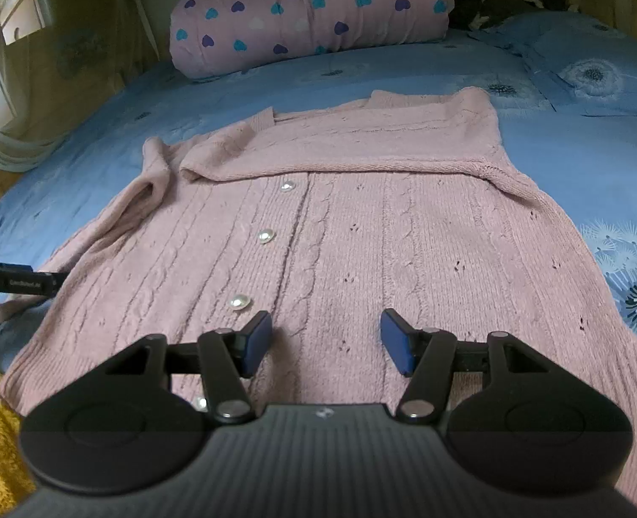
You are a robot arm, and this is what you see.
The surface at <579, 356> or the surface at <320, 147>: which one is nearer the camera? the surface at <579, 356>
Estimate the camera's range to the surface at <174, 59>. 78.1 centimetres
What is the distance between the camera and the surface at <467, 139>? 25.4 centimetres
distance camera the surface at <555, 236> 16.1 centimetres
